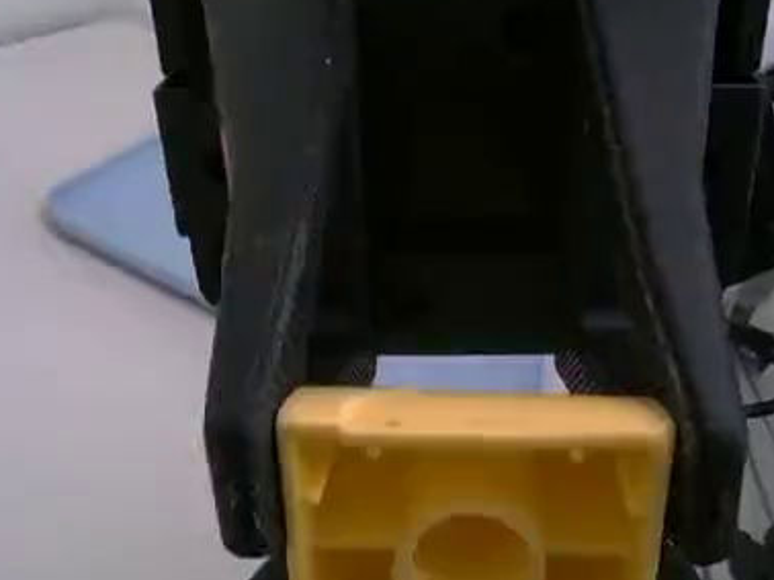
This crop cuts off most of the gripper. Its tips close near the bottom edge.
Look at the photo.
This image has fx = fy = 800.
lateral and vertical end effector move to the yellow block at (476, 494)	right by 0 mm; up by 28 mm
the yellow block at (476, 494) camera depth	65 mm
